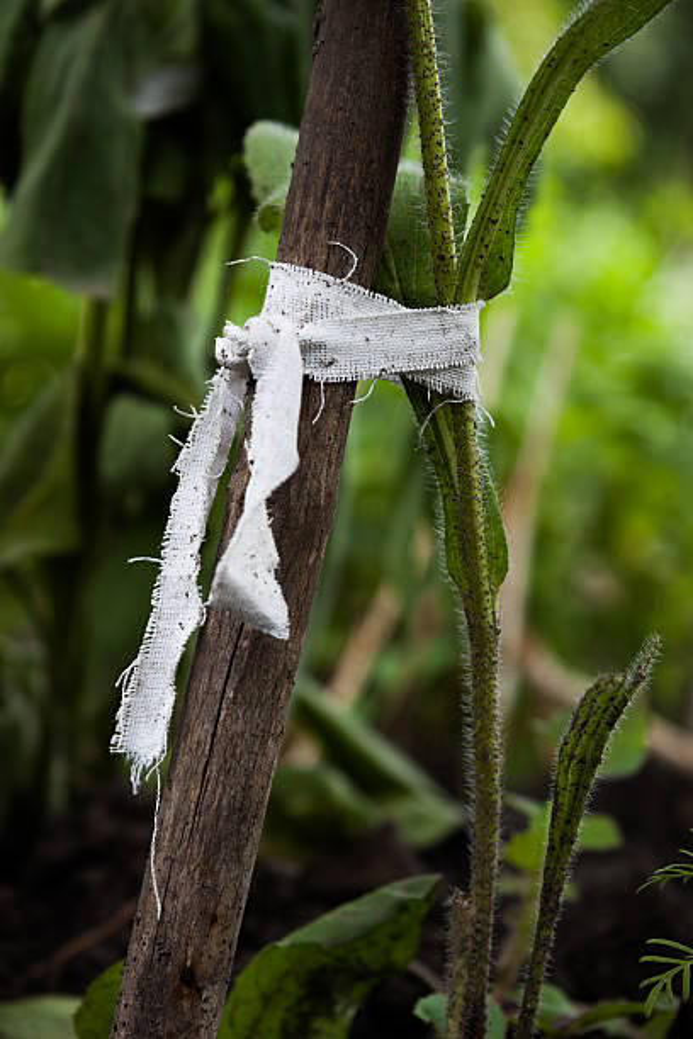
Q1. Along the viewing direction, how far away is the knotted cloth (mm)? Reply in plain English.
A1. About 398 millimetres.

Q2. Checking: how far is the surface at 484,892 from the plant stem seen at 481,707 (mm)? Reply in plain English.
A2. It's about 50 millimetres.

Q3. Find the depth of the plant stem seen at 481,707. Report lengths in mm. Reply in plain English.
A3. Depth: 422 millimetres.

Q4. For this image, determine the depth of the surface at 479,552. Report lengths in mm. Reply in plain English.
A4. 415 millimetres.

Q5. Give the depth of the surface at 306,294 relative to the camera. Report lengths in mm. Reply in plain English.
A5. I'd estimate 411 millimetres.

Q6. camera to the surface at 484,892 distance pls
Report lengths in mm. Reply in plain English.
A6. Roughly 427 millimetres.

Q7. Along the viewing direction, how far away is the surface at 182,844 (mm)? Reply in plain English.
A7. Somewhere near 410 millimetres.

